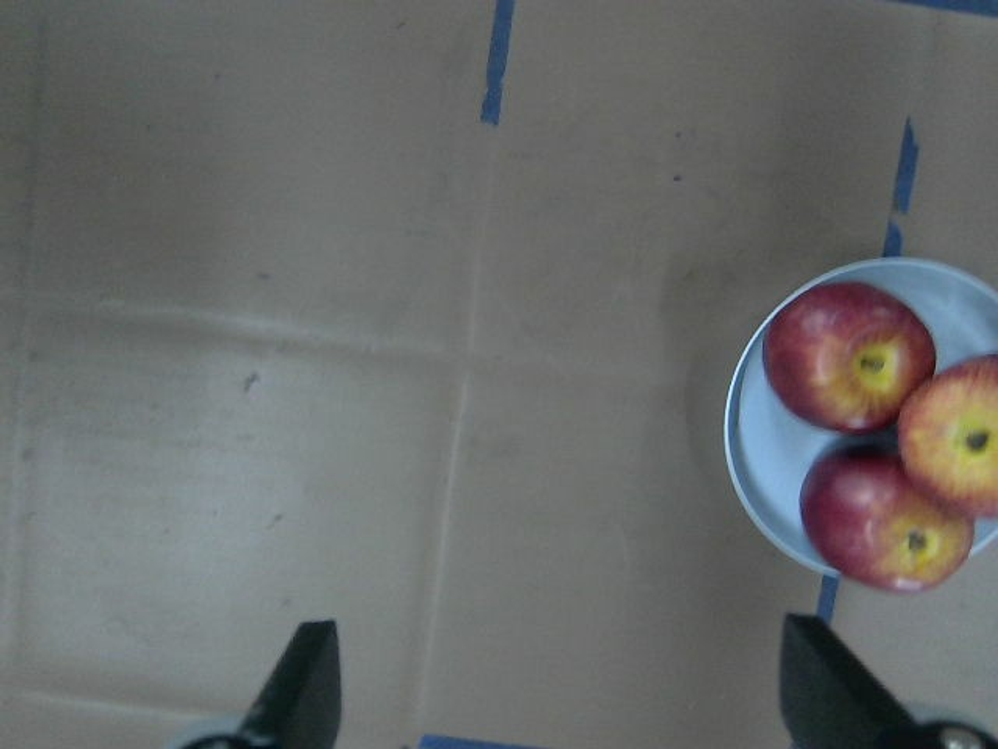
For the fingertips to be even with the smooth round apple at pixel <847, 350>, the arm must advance 19 centimeters.
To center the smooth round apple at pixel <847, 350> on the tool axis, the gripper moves 15 centimeters to the right and 5 centimeters up.
